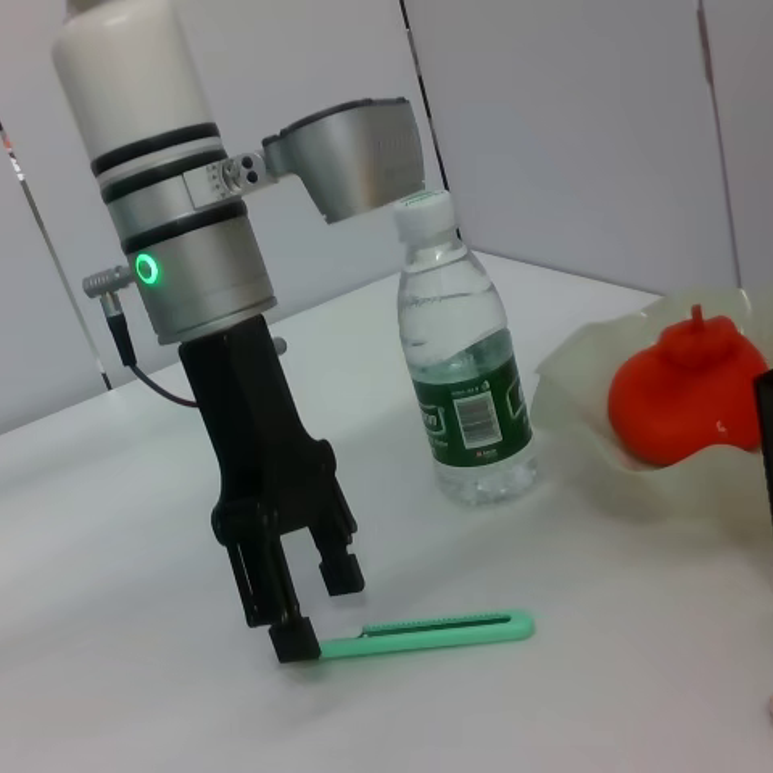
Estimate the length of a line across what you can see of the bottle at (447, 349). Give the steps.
Real span ≈ 5.7 cm
Endpoints: (406, 359), (509, 336)
Span in the image = √((509 − 406)² + (359 − 336)²) = 106 px
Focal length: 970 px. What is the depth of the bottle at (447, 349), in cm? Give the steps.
Depth = focal length × real span / span in the image = 970 × 5.7 / 106 = 52.2 cm
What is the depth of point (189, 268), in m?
0.402
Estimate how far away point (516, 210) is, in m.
0.927
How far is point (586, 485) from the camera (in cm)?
55.4
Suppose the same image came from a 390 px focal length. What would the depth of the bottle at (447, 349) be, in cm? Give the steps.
Depth = focal length × real span / span in the image = 390 × 5.7 / 106 = 21.0 cm
